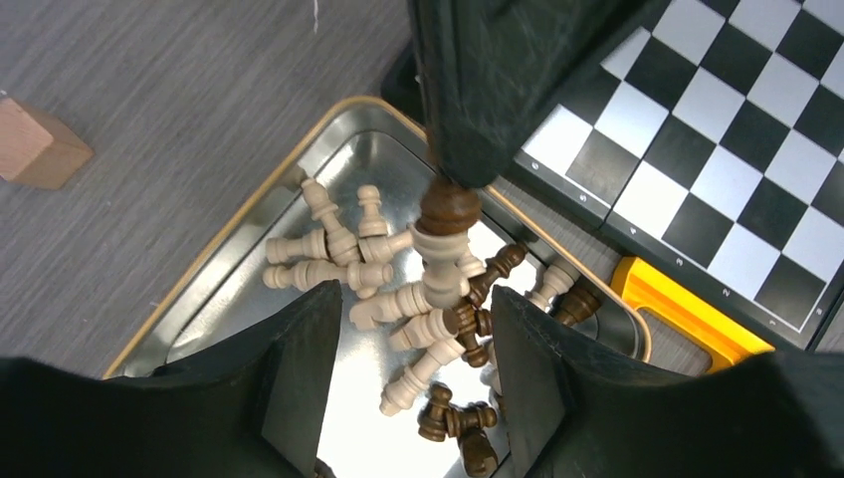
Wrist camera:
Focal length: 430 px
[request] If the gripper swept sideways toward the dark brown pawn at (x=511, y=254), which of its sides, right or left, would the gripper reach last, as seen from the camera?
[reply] right
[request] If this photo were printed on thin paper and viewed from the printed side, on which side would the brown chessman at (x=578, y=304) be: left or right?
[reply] right
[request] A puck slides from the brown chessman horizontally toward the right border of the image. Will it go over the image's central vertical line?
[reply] no
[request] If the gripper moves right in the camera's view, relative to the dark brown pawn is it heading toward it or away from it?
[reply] toward it
